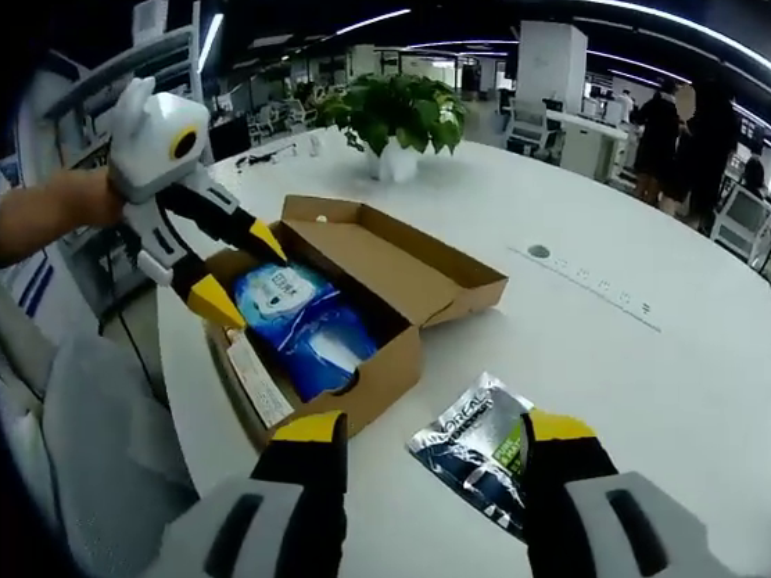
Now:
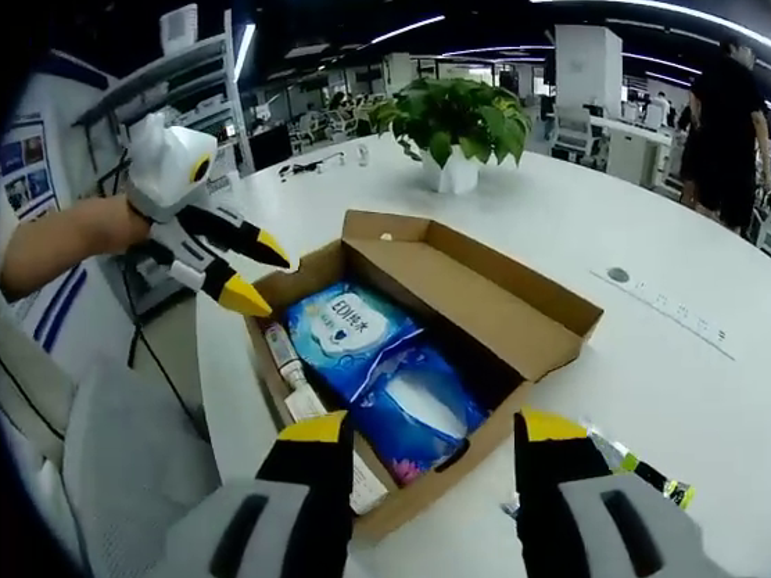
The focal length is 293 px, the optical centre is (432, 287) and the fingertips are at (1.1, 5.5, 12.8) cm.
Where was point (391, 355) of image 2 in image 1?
[315, 315]
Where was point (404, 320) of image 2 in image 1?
[325, 285]
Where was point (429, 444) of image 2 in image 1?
[336, 380]
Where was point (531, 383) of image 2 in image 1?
[416, 327]
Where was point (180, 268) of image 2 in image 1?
[147, 260]
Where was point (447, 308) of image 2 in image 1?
[362, 275]
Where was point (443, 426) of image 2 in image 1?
[346, 365]
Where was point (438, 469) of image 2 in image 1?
[334, 394]
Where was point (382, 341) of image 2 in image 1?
[306, 302]
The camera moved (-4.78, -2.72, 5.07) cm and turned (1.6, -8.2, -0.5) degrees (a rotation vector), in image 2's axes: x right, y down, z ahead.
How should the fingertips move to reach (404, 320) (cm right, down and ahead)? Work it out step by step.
In image 1: (325, 285)
Lens distortion: too large to triangulate
Estimated depth ≈ 29.0 cm
Right of the camera = (x - centre x) × depth / focal length = (404 - 432) × 29.0 / 293 = -2.8 cm
Down from the camera = (y - centre y) × depth / focal length = (320 - 287) × 29.0 / 293 = 3.3 cm
From the fingertips = (right, down, depth) - fingertips = (-2.8, 3.3, 29.0) - (1.1, 5.5, 12.8) = (-3.9, -2.2, 16.2) cm
Between the fingers? no
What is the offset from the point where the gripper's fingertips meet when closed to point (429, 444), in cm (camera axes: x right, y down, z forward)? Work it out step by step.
In image 1: (336, 380)
Lens distortion: too large to triangulate
Estimated depth ≈ 19.6 cm
Right of the camera ≈ -0.2 cm
Down from the camera ≈ 11.7 cm
From the fingertips = (right, down, depth) - fingertips = (-0.2, 11.7, 19.6) - (1.1, 5.5, 12.8) = (-1.3, 6.2, 6.8) cm
Between the fingers? no
